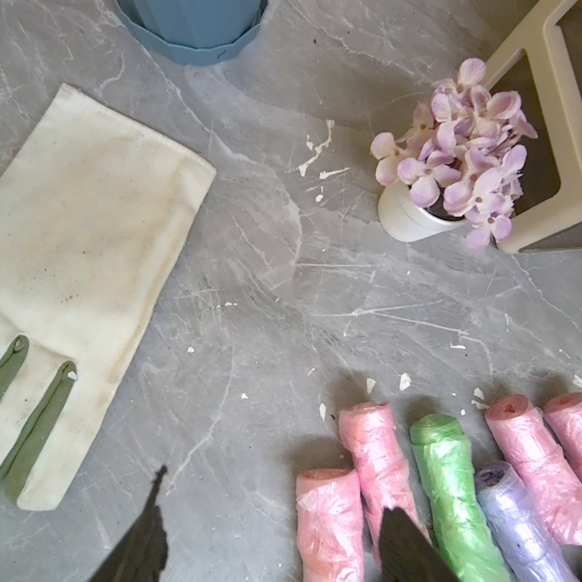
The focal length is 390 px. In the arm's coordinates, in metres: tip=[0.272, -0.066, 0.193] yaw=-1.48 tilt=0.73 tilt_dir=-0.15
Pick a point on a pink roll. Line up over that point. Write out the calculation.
Pink roll: pixel (332, 563)
Going straight down, the gripper lands at: (213, 452)
Error right in the image ≈ 0.073 m
Error up in the image ≈ -0.060 m
Image right, in the arm's axes = (cos(yaw), sin(yaw)) = (cos(-1.48), sin(-1.48)) = (0.091, -0.996)
Image up, in the arm's axes = (-sin(yaw), cos(yaw)) = (0.996, 0.091)
Move = error right × image right + error up × image up = 0.073 × (0.091, -0.996) + (-0.060) × (0.996, 0.091) = (-0.053, -0.078) m
Goal = tip + move = (0.272, -0.066) + (-0.053, -0.078) = (0.219, -0.144) m
Distance to move = √((-0.053)² + (-0.078)²) = 0.094 m
Lined up to begin with (within 0.02 m)? 0.094 ≥ 0.02, so no
